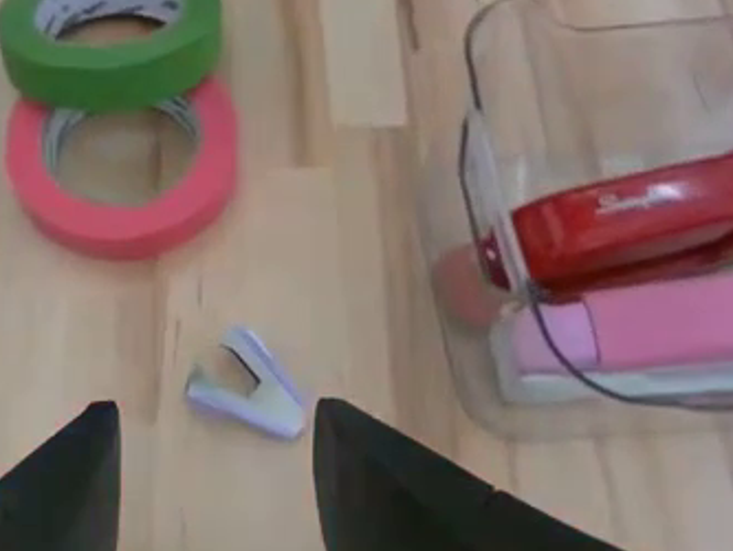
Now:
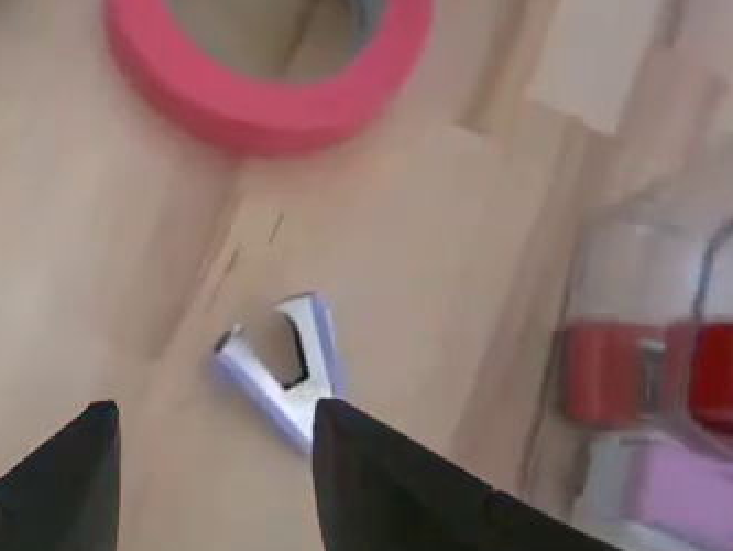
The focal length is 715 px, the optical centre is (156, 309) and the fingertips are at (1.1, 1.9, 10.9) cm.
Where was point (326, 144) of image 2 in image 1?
[208, 221]
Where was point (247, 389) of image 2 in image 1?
[221, 408]
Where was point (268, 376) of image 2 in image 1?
[231, 393]
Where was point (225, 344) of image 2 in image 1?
[190, 385]
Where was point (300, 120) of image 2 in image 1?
[177, 215]
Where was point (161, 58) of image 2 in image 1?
[70, 220]
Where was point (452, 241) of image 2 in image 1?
[325, 247]
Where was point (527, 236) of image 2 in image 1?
[377, 220]
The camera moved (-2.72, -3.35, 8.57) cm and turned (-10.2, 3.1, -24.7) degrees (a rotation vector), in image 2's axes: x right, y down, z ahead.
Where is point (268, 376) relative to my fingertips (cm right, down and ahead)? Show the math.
Same point in image 1: (231, 393)
Lens distortion: small
Corrected for the turn = (231, 393) rotated by (10.2, -3.1, 24.7) degrees = (178, 284)
Shift in y = 284 - 376 = -92 px
Pixels from centre = 284 - 309 = -25 px
Depth = (focal length * move down - pixels from centre * move ahead) / shift = (715 * (-3.35) - (-25) * 8.57) / (-92) = (-2395.25 - (-214.25)) / (-92) = -2181 / (-92) = 23.7 cm
Right of the camera = (x - centre x) * depth / focal length = (268 - 156) * 23.7 / 715 = 3.7 cm
Down from the camera = (y - centre y) * depth / focal length = (376 - 309) * 23.7 / 715 = 2.2 cm
Offset = (right, down, depth) - fingertips = (3.7, 2.2, 23.7) - (1.1, 1.9, 10.9) = (2.6, 0.3, 12.8) cm
Between the fingers? no
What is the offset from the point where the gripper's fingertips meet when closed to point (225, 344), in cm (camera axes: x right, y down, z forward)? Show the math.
Same point in image 1: (190, 385)
Lens distortion: small
Corrected for the turn = (190, 385) rotated by (10.2, -3.1, 24.7) degrees = (145, 260)
Shift in y = 260 - 344 = -84 px
Pixels from centre = 260 - 309 = -49 px
Depth = (focal length * move down - pixels from centre * move ahead) / shift = (715 * (-3.35) - (-49) * 8.57) / (-84) = (-2395.25 - (-419.93)) / (-84) = -1975.32 / (-84) = 23.5 cm
Right of the camera = (x - centre x) * depth / focal length = (225 - 156) * 23.5 / 715 = 2.3 cm
Down from the camera = (y - centre y) * depth / focal length = (344 - 309) * 23.5 / 715 = 1.2 cm
Offset = (right, down, depth) - fingertips = (2.3, 1.2, 23.5) - (1.1, 1.9, 10.9) = (1.2, -0.7, 12.6) cm
Between the fingers? no
